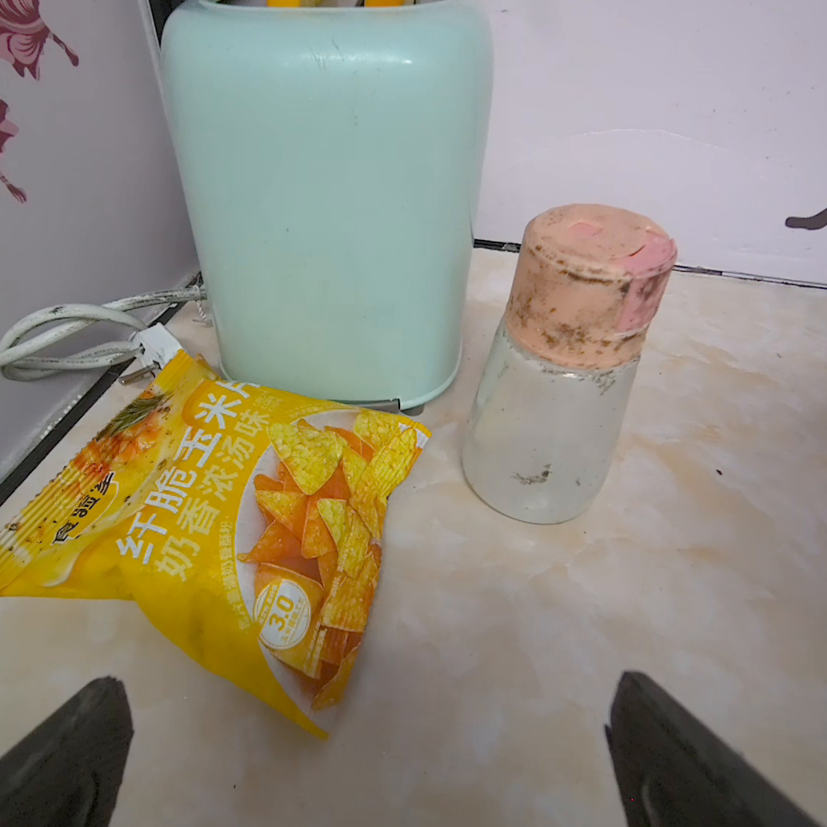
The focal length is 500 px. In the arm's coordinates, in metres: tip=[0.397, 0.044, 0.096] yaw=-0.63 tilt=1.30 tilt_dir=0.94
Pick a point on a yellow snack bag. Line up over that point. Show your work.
Yellow snack bag: at (244, 528)
Where the gripper would land: (364, 817)
Gap right in the picture ≈ -0.041 m
Gap up in the picture ≈ 0.069 m
Picture right, in the arm's axes = (cos(yaw), sin(yaw)) = (cos(-0.63), sin(-0.63)) = (0.808, -0.589)
Picture up, in the arm's axes = (-sin(yaw), cos(yaw)) = (0.589, 0.808)
Move = gap right * picture right + gap up * picture up = -0.041 * (0.808, -0.589) + 0.069 * (0.589, 0.808) = (0.008, 0.080) m
Goal = tip + move = (0.397, 0.044) + (0.008, 0.080) = (0.405, 0.124) m
Distance to move = sqrt(0.008^2 + 0.080^2) = 0.080 m
Lined up to begin with (within 0.02 m)? 0.080 >= 0.02, so no
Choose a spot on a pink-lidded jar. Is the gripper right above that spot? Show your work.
Pink-lidded jar: at (552, 398)
Where the gripper would land: (364, 817)
Gap right in the picture ≈ 0.070 m
Gap up in the picture ≈ 0.101 m
Picture right, in the arm's axes = (cos(yaw), sin(yaw)) = (cos(-0.63), sin(-0.63)) = (0.808, -0.589)
Picture up, in the arm's axes = (-sin(yaw), cos(yaw)) = (0.589, 0.808)
Move = gap right * picture right + gap up * picture up = 0.070 * (0.808, -0.589) + 0.101 * (0.589, 0.808) = (0.116, 0.040) m
Goal = tip + move = (0.397, 0.044) + (0.116, 0.040) = (0.513, 0.084) m
Distance to move = sqrt(0.116^2 + 0.040^2) = 0.123 m
Lined up (within 0.02 m)? 0.123 >= 0.02, so no
